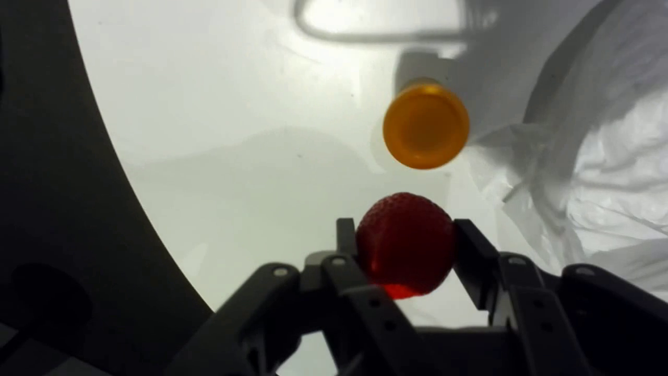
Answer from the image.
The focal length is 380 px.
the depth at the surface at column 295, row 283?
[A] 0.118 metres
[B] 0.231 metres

[A]

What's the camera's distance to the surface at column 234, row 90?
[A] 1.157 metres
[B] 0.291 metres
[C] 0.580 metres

[B]

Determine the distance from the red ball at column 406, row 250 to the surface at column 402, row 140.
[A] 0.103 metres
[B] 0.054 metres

[A]

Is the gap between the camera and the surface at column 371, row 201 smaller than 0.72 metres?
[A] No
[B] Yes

[B]

